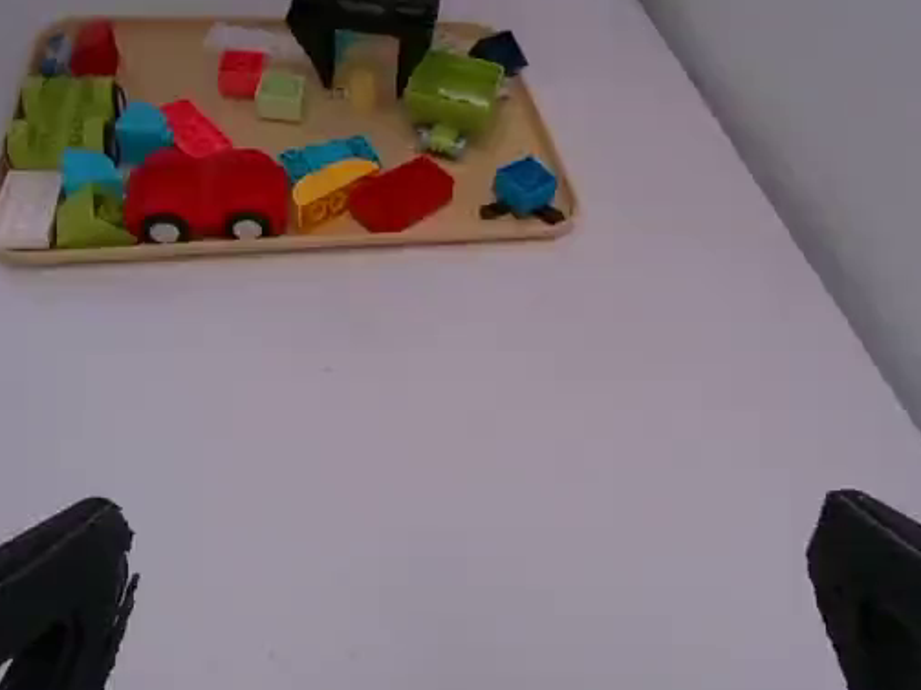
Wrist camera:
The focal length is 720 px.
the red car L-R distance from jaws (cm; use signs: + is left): +17.2
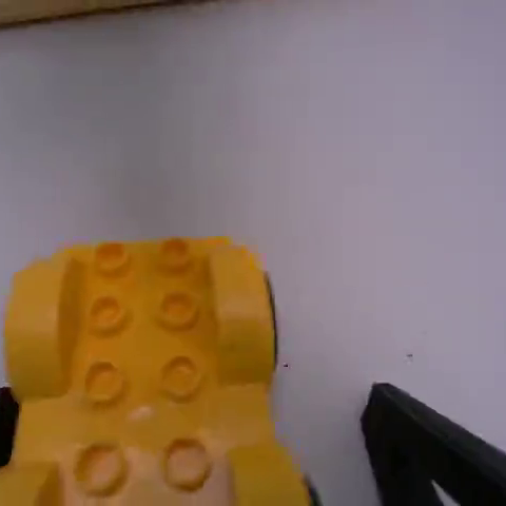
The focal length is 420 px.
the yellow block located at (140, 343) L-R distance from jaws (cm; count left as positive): +1.1
